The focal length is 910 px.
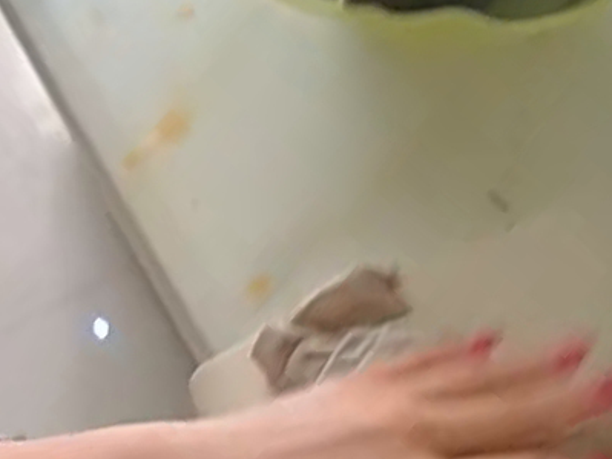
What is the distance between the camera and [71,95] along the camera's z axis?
0.53m

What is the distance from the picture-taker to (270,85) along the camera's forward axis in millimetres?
541

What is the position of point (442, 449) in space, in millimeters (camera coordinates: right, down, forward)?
(45, 72, 294)

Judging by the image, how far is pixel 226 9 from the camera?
0.53m

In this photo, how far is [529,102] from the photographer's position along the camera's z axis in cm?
48.6

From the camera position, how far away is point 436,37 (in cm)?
47.7

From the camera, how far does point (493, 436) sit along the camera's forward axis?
0.30m

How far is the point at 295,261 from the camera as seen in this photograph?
0.43 metres

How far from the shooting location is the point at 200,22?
530 mm

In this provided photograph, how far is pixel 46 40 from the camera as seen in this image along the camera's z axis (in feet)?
1.74
